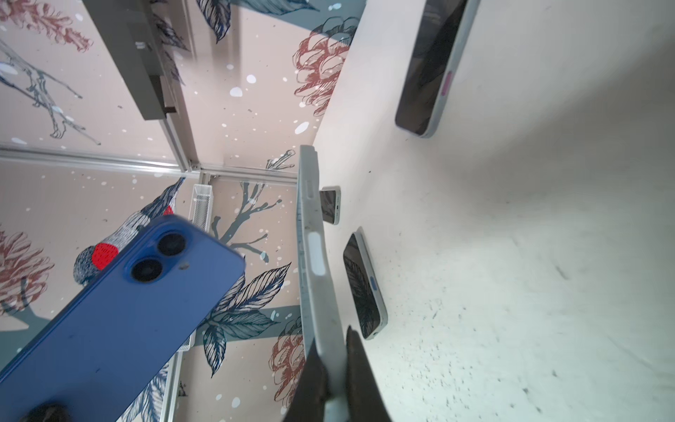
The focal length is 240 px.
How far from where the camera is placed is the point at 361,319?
0.37m

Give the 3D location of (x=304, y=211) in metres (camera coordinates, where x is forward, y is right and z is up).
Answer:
(0.122, -0.016, -0.002)

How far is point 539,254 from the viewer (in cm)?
15.8

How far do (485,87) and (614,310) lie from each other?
165mm

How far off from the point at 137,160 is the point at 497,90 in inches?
39.58

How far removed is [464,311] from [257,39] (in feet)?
1.93

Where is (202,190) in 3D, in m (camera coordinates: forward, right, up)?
(0.777, -0.436, 0.055)

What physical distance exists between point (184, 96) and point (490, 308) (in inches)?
29.95

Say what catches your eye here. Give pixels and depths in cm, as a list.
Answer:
- phone [120, 321]: 13.7 cm

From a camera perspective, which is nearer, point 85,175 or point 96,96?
point 96,96

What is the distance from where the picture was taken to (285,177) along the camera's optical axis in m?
0.96

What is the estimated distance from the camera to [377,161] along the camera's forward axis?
371mm

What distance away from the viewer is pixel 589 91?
138 millimetres

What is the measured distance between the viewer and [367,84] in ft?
1.37

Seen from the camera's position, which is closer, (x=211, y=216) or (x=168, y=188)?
(x=211, y=216)

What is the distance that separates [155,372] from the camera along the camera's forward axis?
16.2 centimetres

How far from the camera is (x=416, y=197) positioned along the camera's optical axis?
0.28 meters

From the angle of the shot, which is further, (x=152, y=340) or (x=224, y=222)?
(x=224, y=222)
